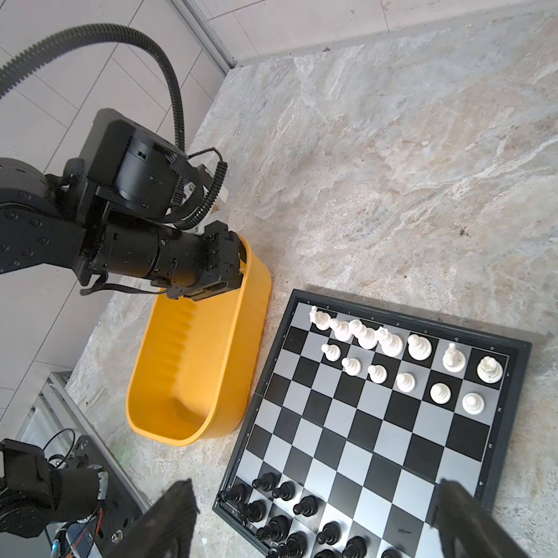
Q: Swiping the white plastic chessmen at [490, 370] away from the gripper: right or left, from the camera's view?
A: Right.
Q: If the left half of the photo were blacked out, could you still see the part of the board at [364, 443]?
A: Yes.
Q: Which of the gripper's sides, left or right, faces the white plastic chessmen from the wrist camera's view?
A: Right.
